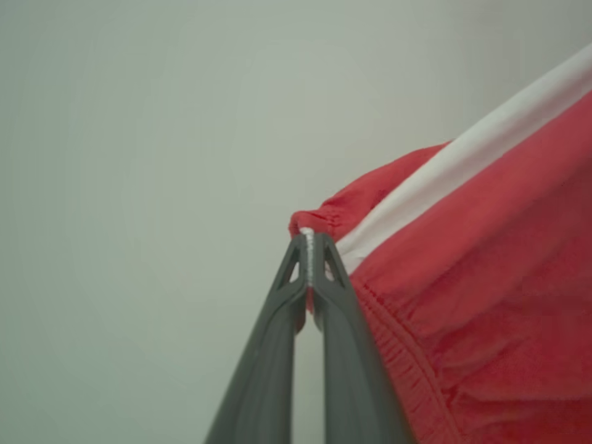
point x=238, y=263 z distance from camera	381 millimeters
point x=71, y=172 distance from lens	358 millimeters
measured distance point x=139, y=30 to point x=253, y=26	144 millimeters
camera-to-plain pale wall at pixel x=96, y=155 distance	363 millimeters
